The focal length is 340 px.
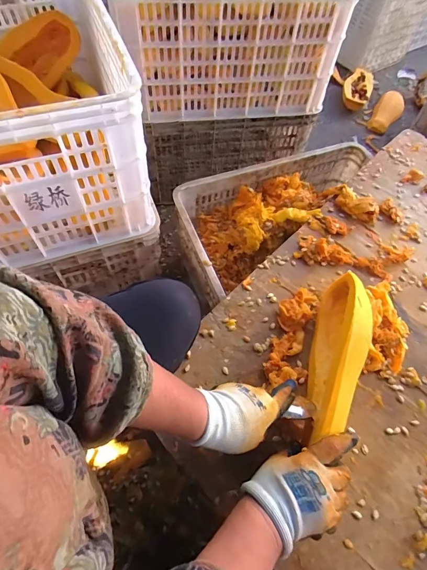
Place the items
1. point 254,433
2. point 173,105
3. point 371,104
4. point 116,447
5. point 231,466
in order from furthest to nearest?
1. point 371,104
2. point 173,105
3. point 116,447
4. point 231,466
5. point 254,433

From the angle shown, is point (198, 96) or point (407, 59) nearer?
point (198, 96)

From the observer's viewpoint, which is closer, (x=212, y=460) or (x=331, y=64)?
(x=212, y=460)

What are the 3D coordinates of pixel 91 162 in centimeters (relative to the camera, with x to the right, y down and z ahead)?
(-18.9, -18.9, 53.3)

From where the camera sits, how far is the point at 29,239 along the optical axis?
60.6 cm

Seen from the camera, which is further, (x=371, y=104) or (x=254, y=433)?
(x=371, y=104)

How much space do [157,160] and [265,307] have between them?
0.583m

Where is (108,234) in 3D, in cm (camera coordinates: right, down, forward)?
(-20.6, -9.9, 67.5)

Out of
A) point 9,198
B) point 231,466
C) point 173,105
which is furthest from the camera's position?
point 173,105

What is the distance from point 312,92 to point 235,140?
0.222 m

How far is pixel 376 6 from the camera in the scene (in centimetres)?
126.1

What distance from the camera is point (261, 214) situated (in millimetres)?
757

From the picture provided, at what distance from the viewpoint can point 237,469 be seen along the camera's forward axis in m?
0.471

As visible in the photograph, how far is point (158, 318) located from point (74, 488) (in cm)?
24.7

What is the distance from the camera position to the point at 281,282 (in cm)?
63.8

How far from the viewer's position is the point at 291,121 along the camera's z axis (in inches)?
36.52

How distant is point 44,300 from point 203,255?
442 millimetres

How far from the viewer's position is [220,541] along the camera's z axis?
343 millimetres

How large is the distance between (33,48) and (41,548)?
0.911 m

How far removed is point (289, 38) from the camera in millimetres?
731

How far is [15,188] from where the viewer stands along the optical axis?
0.516 m

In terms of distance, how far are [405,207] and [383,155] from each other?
0.153m

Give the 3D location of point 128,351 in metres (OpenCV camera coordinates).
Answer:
(-0.081, 0.063, 0.328)
